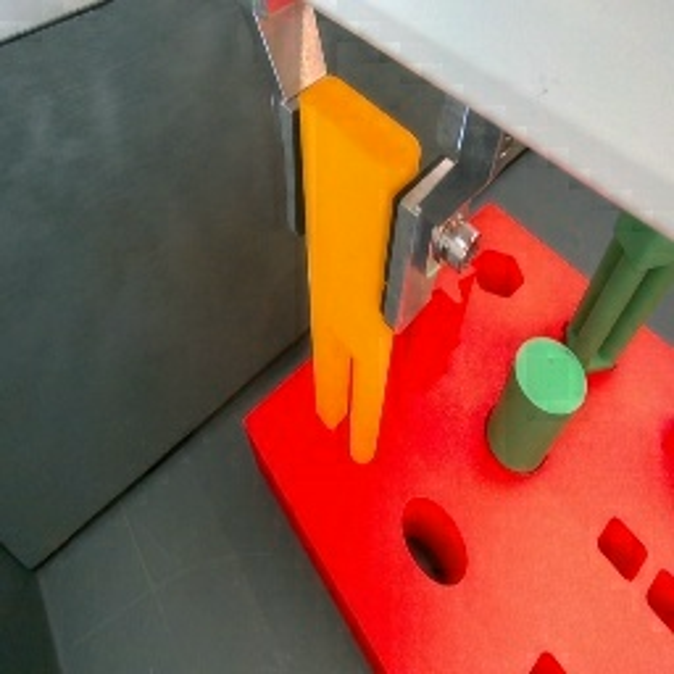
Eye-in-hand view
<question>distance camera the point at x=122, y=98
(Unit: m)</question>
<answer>Looks like 0.258 m.</answer>
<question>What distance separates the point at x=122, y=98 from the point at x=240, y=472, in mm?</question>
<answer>The distance is about 197 mm.</answer>
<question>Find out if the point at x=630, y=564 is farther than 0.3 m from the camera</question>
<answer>No.</answer>
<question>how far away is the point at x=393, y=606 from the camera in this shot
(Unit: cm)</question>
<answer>Around 19.6 cm.</answer>
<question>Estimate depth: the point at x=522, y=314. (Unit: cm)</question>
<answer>That's 27.3 cm.</answer>
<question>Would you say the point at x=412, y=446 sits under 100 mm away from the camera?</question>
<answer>No.</answer>
